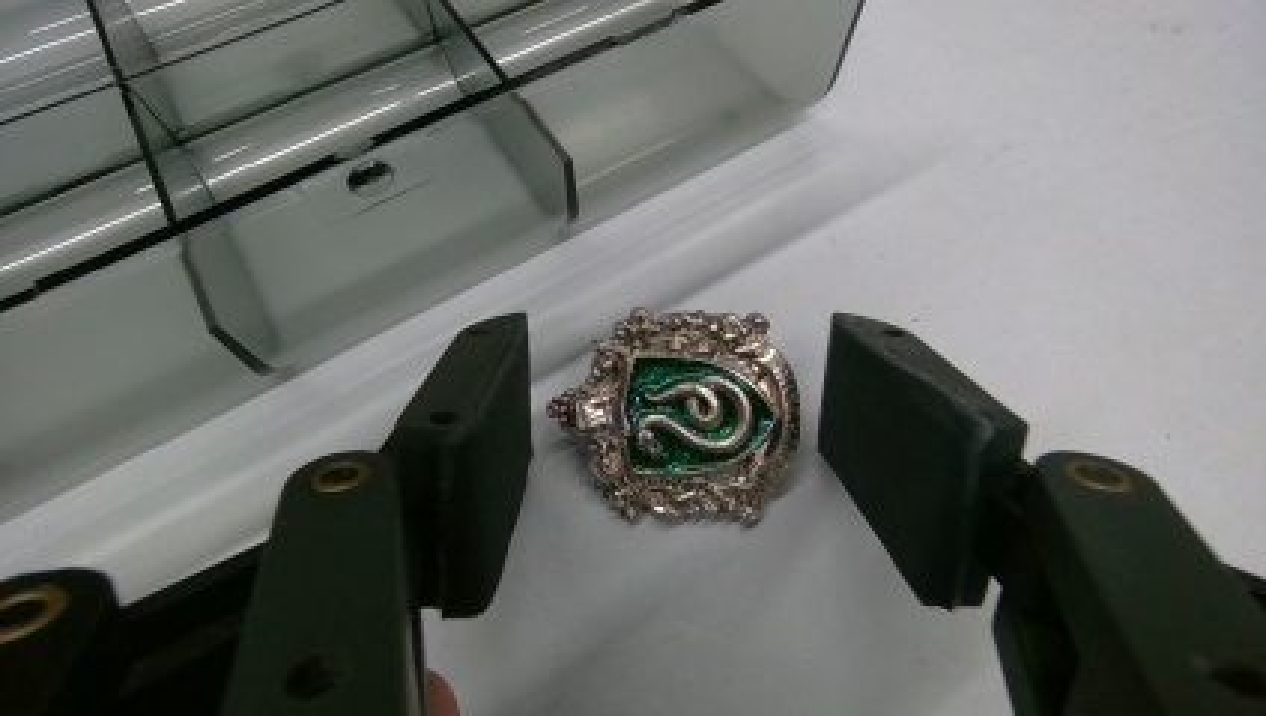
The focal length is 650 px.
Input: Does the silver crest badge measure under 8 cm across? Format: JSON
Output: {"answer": true}
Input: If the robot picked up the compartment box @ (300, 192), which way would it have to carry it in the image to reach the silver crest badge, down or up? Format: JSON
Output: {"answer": "down"}
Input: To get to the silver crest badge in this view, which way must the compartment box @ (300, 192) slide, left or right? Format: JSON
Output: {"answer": "right"}
